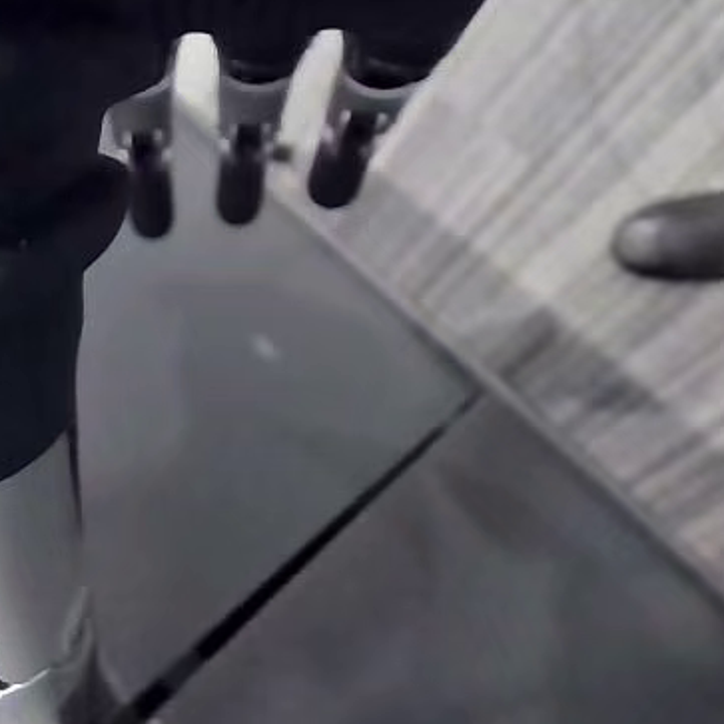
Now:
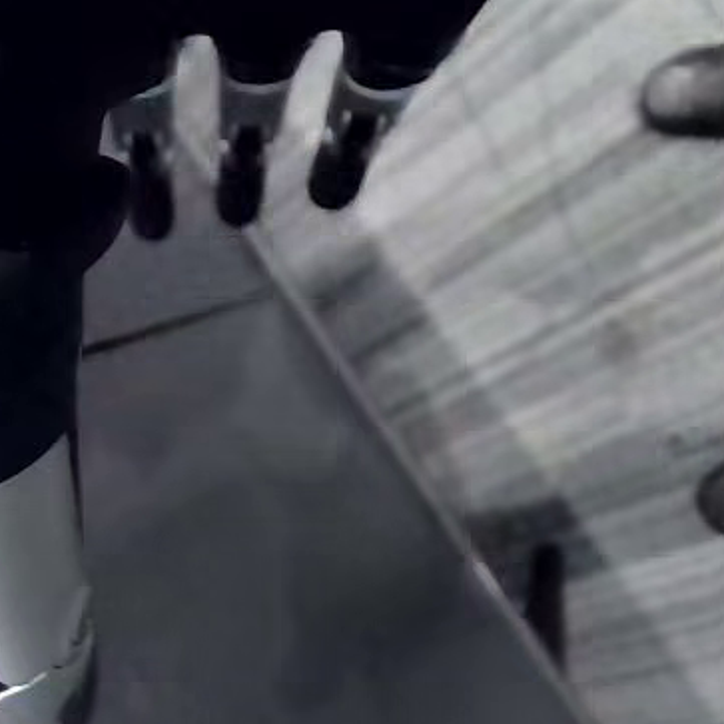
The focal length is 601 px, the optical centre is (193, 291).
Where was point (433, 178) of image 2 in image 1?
[601, 233]
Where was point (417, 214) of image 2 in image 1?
[591, 273]
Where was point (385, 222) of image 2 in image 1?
[555, 288]
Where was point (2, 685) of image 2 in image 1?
on the gripper
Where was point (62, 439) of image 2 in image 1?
on the gripper
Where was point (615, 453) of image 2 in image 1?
out of view
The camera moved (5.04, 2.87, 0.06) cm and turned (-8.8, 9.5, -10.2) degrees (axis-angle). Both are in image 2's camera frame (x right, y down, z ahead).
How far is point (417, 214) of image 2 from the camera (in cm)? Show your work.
Same point in image 1: (591, 273)
Lens distortion: small
Corrected for the turn = (591, 273) rotated by (8.8, -9.5, 10.2) degrees = (468, 243)
Parallax in x = 468 − 417 = 51 px
Pixels from centre = 468 − 193 = 275 px
Depth = (focal length × move right − pixels from centre × move ahead) / parallax = (601 × 5.04 − 275 × 0.06) / 51 = (3029.04 − 16.5) / 51 = 3012.54 / 51 = 59.1 cm
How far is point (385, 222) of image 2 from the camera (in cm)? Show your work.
Same point in image 1: (555, 288)
Lens distortion: small
Corrected for the turn = (555, 288) rotated by (8.8, -9.5, 10.2) degrees = (435, 250)
Parallax in x = 435 − 385 = 50 px
Pixels from centre = 435 − 193 = 242 px
Depth = (focal length × move right − pixels from centre × move ahead) / parallax = (601 × 5.04 − 242 × 0.06) / 50 = (3029.04 − 14.52) / 50 = 3014.52 / 50 = 60.3 cm
